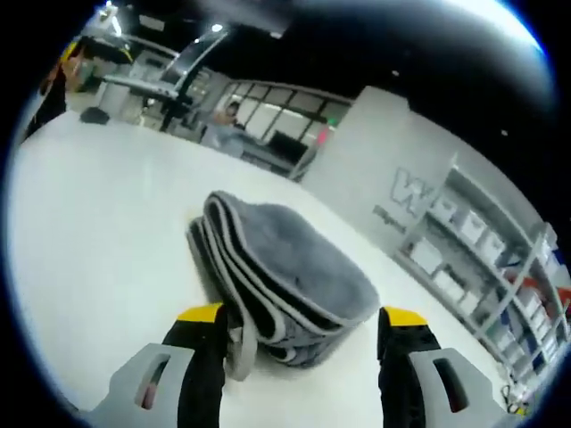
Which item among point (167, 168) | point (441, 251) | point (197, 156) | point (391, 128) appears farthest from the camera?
point (391, 128)

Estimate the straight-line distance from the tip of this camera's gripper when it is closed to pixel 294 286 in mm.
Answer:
17

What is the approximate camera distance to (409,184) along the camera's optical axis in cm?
223.2

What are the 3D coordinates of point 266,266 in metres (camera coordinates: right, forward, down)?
(-0.022, 0.131, 0.031)

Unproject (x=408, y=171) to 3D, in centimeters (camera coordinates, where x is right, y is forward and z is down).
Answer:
(152.5, 223.3, -70.1)

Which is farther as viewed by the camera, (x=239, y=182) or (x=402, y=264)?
(x=402, y=264)

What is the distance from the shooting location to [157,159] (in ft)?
0.926

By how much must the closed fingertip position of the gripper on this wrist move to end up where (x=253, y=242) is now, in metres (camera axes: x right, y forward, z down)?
(-0.047, 0.024, -0.039)

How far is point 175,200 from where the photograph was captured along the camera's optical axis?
218 mm

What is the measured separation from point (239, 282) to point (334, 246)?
5.69 inches

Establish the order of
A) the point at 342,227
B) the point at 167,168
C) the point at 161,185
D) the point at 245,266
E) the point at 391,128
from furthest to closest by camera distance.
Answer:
1. the point at 391,128
2. the point at 342,227
3. the point at 167,168
4. the point at 161,185
5. the point at 245,266

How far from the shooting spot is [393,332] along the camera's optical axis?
0.071 m

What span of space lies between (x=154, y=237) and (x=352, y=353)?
23.4cm

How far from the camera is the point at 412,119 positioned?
7.019 ft

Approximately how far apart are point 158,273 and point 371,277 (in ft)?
1.348

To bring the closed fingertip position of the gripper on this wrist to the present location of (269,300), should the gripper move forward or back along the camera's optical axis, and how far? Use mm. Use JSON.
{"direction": "back", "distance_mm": 21}

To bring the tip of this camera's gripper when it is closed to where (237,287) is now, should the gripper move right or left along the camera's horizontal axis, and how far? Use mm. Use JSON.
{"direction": "left", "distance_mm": 53}

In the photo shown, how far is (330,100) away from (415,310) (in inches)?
170.88

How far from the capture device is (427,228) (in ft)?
6.769

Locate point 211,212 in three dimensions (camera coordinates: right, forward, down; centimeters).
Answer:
(-8.7, 17.5, -1.0)

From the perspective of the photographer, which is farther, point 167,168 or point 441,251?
point 441,251

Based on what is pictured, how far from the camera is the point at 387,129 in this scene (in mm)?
2342

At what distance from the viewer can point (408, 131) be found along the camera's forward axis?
219.6 cm

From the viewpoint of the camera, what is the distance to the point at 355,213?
8.592 feet

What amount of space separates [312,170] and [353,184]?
689 millimetres

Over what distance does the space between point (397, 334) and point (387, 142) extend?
113.51 inches

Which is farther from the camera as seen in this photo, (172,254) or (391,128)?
(391,128)
